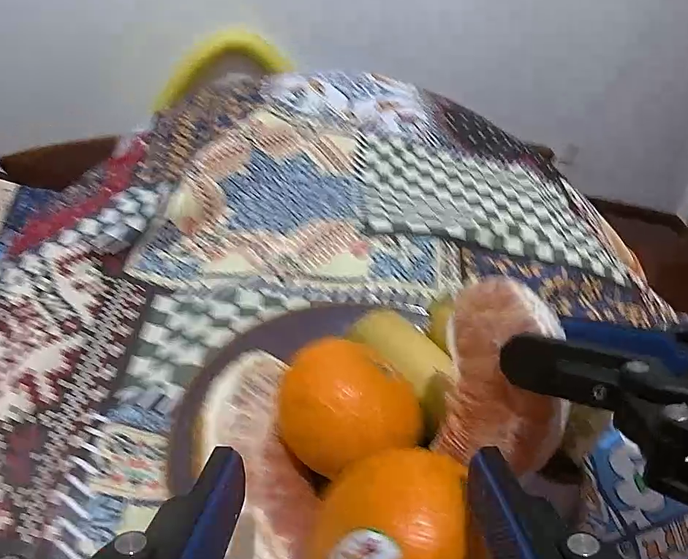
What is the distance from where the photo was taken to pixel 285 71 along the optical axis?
124.8cm

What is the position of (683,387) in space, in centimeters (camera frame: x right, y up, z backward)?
(8.0, -2.3, -8.2)

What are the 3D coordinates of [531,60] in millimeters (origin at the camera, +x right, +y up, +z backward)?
(622, 772, -1317)

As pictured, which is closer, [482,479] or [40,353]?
[482,479]

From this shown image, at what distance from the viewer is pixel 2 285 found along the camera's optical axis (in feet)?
0.750

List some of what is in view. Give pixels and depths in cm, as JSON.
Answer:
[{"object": "dark round plate", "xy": [199, 387], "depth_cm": 20.1}]

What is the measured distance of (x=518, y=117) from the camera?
1.473m

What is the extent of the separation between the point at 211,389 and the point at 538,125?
5.424 feet

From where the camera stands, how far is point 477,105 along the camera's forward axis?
4.689 feet

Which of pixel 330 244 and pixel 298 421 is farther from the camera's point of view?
pixel 330 244

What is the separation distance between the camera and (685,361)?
0.382 ft

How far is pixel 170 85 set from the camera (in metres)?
1.196

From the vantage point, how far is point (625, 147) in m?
1.594

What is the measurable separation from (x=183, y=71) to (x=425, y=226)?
45.04 inches

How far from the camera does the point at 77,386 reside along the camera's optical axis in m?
0.200

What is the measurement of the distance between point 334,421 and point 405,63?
1.372 m

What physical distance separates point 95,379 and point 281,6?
1.243 metres

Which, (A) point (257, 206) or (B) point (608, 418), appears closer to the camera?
(B) point (608, 418)
